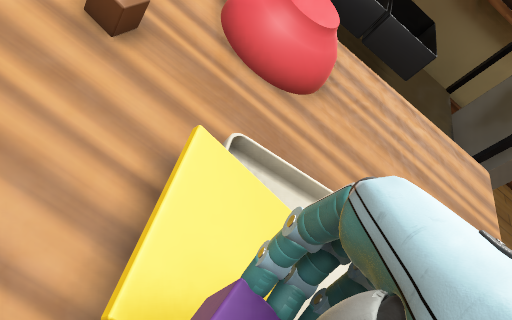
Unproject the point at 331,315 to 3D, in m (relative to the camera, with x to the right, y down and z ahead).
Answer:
(0.019, 0.039, 0.100)

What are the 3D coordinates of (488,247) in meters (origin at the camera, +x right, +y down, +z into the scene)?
(0.055, 0.021, 0.093)

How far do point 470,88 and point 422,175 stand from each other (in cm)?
214.6

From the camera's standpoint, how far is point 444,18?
2.19 meters

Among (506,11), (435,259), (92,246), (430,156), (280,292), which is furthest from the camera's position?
(506,11)

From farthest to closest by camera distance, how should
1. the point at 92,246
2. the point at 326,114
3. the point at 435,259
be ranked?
the point at 326,114
the point at 92,246
the point at 435,259

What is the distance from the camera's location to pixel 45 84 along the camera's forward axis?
31.1 centimetres

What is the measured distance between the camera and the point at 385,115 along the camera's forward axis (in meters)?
0.61

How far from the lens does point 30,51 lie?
318mm

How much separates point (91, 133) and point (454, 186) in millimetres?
543

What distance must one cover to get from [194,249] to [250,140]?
13.5cm

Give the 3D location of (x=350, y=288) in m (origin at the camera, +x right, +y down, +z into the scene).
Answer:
(0.044, 0.060, 0.183)

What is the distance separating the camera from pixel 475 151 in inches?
57.56

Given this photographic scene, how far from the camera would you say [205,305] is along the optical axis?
0.20 meters

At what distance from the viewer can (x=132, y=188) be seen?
12.06 inches

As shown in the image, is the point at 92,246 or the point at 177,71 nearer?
the point at 92,246

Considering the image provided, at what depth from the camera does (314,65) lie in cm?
48.0

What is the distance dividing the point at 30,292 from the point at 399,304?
225 mm

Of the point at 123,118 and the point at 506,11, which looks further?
the point at 506,11

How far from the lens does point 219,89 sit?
0.42 meters

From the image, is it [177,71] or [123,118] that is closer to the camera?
[123,118]

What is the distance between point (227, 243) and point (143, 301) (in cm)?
8.1

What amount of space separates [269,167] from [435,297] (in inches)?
12.14
